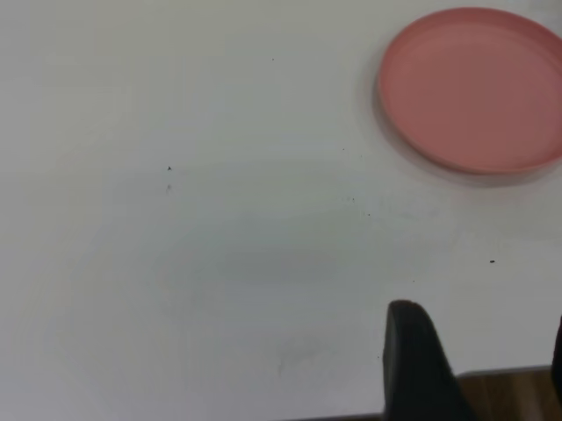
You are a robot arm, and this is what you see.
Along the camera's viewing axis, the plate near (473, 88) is 0.46 meters out.
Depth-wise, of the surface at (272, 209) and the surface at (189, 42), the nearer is the surface at (272, 209).
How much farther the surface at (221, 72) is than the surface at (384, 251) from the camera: 0.08 meters.
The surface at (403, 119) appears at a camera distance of 0.44 meters.
